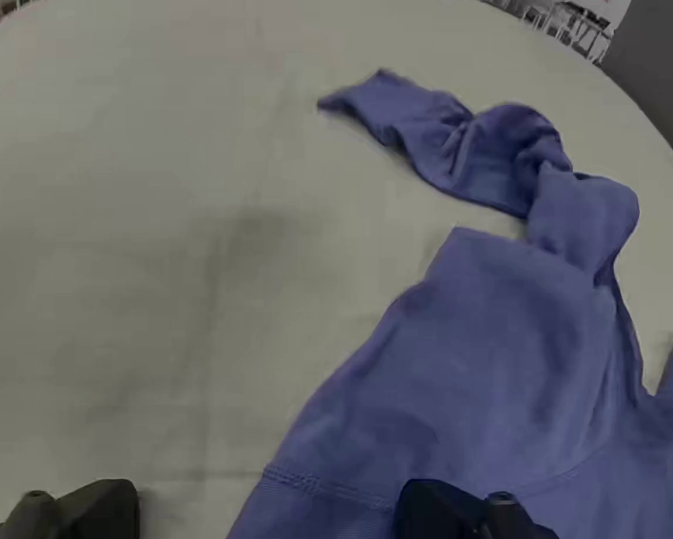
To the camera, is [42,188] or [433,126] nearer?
[42,188]

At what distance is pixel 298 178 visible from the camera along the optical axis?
15.2 cm

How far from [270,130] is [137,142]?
0.068 metres

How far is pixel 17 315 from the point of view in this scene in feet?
0.291

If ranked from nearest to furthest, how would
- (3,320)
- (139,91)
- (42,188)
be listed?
(3,320) < (42,188) < (139,91)

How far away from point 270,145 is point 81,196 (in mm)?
92

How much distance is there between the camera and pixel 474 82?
254 mm

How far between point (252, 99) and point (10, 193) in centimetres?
14.3

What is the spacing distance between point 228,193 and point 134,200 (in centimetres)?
4.1

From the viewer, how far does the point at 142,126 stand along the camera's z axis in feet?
0.495

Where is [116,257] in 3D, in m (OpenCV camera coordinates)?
(-0.084, -0.008, 0.111)

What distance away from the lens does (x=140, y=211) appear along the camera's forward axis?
0.402 ft

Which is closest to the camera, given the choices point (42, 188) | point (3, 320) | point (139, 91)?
point (3, 320)

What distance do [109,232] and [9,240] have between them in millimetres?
57

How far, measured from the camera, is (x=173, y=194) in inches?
5.12

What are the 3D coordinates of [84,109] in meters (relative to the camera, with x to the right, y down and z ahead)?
(-0.147, -0.110, 0.156)

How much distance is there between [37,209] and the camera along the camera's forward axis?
0.114 metres

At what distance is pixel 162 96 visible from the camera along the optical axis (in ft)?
0.551

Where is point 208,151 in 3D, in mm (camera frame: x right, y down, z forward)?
(-57, -58, 147)

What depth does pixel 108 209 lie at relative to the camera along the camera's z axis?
0.396 ft

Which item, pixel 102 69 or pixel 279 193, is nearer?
pixel 279 193

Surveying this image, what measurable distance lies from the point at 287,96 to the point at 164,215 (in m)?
0.106
